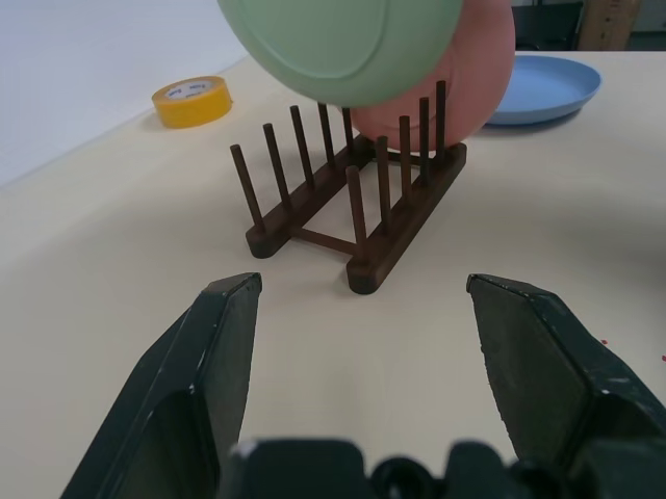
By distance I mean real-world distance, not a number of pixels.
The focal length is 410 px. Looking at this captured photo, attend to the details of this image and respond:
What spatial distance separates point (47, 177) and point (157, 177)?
0.159 m

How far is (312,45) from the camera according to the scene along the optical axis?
0.843 feet

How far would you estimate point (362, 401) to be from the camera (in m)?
0.209

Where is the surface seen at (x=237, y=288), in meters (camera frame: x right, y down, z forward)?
(-0.019, 0.007, 0.085)

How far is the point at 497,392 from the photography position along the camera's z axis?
0.089 m

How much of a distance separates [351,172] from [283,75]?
0.111m

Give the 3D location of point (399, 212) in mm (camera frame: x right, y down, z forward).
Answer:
(50, -30, 303)

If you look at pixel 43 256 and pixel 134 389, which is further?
pixel 43 256

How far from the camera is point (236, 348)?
79 mm

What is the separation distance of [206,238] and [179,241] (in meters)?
0.023

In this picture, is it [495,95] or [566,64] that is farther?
[566,64]

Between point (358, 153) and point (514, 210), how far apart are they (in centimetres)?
14.8

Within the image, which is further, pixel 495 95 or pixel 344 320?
pixel 495 95

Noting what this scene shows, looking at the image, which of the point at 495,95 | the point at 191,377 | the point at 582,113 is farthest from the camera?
the point at 582,113

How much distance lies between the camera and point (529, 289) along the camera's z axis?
0.084 metres

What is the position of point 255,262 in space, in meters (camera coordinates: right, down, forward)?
(-0.056, 0.007, 0.307)

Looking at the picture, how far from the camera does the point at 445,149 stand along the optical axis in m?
0.361

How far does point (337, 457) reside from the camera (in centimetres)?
5.1

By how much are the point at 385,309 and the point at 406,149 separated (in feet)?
0.345

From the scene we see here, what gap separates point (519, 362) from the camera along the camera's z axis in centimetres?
7.9

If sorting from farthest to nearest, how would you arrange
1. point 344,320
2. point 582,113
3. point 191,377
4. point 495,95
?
point 582,113 > point 495,95 > point 344,320 > point 191,377

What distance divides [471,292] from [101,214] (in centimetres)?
39.0

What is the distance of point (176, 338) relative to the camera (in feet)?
0.225
